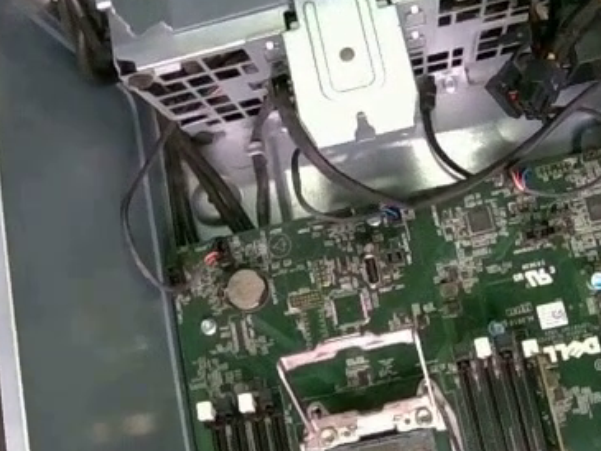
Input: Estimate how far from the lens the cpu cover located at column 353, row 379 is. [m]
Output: 0.322 metres
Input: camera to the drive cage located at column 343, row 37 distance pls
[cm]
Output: 26.1 centimetres
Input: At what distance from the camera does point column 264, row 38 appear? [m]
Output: 0.272 metres
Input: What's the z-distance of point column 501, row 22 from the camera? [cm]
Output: 29.6 centimetres
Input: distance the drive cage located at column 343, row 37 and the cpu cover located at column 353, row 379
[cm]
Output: 16.4 centimetres
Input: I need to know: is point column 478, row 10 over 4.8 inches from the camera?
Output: yes
